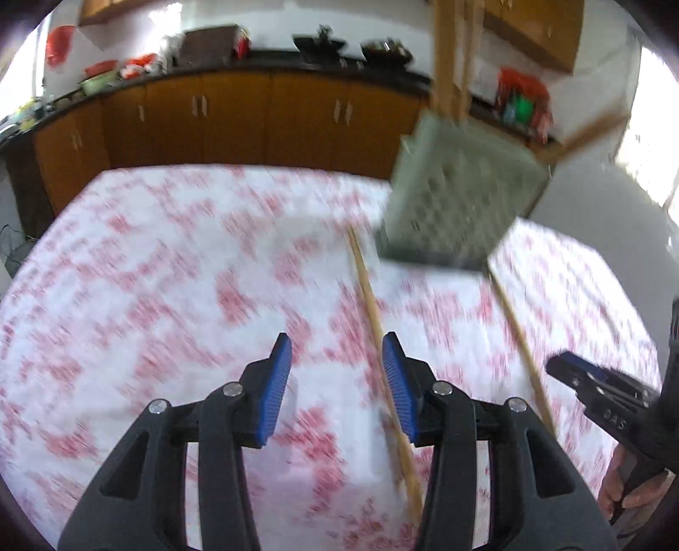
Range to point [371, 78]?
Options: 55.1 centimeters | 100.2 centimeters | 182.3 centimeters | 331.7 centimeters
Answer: 100.2 centimeters
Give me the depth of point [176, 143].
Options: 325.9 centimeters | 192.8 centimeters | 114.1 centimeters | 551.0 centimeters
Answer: 114.1 centimeters
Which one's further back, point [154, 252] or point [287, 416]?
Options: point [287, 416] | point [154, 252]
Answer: point [154, 252]
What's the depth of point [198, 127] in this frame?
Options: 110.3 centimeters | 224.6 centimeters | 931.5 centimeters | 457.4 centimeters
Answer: 110.3 centimeters
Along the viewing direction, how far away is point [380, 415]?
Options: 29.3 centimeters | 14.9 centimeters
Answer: 14.9 centimeters
